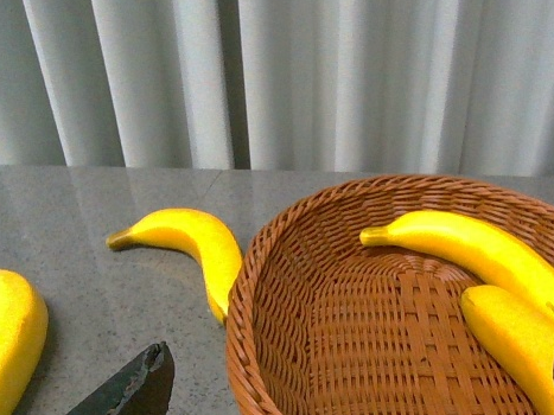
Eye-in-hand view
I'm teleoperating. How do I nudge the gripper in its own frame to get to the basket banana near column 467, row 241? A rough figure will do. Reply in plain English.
The hand-frame displacement from the fingertips to the basket banana near column 467, row 241 is 114 millimetres right, 113 millimetres down and 248 millimetres forward.
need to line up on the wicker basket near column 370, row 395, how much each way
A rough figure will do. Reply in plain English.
Move the gripper 26 millimetres right and 145 millimetres down.
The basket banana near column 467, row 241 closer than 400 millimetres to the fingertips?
Yes.
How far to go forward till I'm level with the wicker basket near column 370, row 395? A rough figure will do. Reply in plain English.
Still 121 millimetres.
